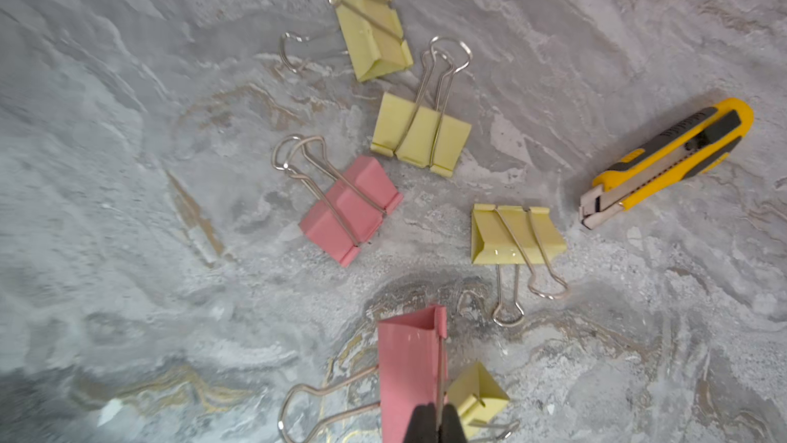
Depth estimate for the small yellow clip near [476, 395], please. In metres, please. roughly 0.180 metres
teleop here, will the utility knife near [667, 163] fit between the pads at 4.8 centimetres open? yes
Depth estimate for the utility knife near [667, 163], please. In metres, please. roughly 0.233 metres
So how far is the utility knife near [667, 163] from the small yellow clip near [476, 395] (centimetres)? roughly 19.1 centimetres
